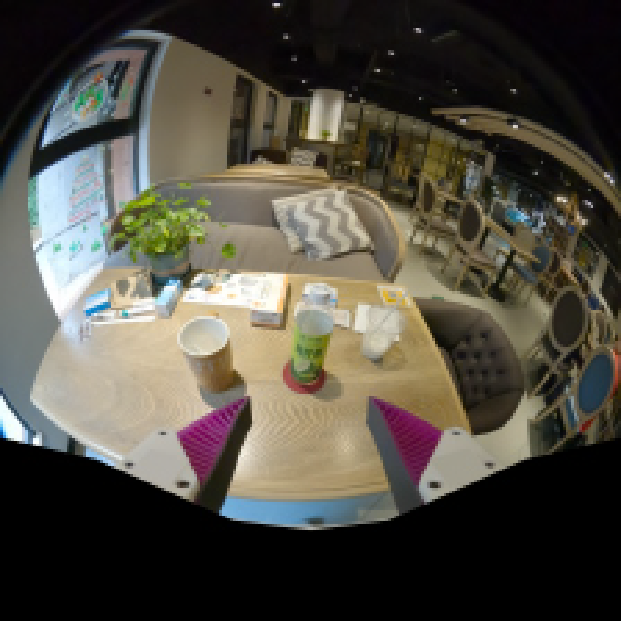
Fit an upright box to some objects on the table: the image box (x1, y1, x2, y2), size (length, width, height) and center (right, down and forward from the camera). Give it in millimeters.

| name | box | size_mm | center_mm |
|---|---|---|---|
| brown paper cup | [177, 316, 233, 394] | [96, 94, 130] | [-190, 89, 413] |
| clear plastic cup | [360, 305, 405, 360] | [79, 61, 117] | [155, 58, 529] |

